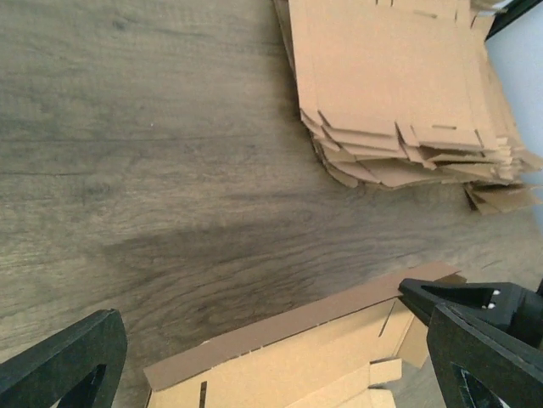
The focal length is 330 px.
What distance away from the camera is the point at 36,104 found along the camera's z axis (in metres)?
0.294

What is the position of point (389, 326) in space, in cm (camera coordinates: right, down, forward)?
(11.4, 12.0, 33.1)

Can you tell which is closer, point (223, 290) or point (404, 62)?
point (223, 290)

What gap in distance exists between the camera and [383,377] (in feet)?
1.200

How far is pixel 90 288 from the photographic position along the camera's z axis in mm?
273

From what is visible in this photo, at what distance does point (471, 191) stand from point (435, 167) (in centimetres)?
14.7

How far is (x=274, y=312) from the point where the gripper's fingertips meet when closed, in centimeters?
26.0

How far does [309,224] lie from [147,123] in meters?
0.210

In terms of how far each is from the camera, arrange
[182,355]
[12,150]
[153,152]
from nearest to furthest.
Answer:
1. [182,355]
2. [12,150]
3. [153,152]

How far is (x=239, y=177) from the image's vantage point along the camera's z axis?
1.218 feet

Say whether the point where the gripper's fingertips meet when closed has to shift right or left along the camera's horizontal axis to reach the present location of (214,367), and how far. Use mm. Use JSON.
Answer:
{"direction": "left", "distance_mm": 35}

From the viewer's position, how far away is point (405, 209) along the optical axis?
48.6 cm

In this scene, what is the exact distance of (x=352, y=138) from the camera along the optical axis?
0.429 meters

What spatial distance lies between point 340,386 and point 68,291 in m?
0.274

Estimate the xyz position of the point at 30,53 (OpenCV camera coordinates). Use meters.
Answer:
(-0.227, -0.142, 0.304)

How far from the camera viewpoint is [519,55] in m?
0.711

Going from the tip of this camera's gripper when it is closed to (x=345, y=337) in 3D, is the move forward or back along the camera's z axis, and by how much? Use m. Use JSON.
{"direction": "forward", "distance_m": 0.198}

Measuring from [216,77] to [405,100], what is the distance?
0.280 meters

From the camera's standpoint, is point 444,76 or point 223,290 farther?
point 444,76

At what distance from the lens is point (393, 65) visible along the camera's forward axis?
19.44 inches

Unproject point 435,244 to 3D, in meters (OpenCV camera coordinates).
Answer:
(0.241, 0.056, 0.496)

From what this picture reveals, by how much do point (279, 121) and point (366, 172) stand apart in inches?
5.13

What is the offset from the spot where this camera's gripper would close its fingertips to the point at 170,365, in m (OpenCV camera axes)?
(-0.059, 0.053, 0.088)

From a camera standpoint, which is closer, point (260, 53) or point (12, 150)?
point (12, 150)

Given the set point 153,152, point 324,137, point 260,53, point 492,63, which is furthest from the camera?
point 492,63

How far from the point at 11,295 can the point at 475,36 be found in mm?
795

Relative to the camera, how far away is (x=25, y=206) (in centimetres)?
26.8
